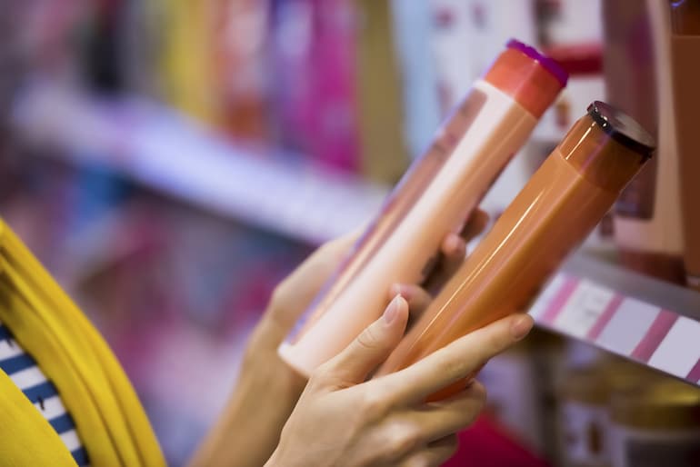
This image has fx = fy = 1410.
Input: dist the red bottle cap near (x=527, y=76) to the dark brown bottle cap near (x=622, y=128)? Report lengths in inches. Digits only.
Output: 4.0
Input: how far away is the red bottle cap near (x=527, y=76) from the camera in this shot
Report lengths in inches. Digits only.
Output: 31.8
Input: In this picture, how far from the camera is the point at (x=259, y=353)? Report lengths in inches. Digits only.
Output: 38.7
